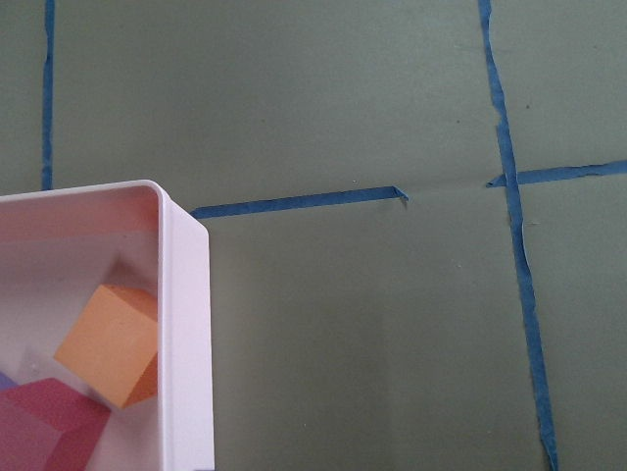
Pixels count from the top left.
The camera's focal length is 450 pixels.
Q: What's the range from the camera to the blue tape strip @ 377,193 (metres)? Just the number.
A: 0.369
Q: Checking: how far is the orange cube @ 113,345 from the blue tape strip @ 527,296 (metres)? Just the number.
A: 0.303
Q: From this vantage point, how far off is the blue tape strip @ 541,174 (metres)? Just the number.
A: 0.355
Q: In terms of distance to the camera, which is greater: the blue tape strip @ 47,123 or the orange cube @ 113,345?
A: blue tape strip
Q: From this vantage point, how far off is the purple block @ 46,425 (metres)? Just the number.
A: 0.311
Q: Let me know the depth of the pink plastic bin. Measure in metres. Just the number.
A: 0.394
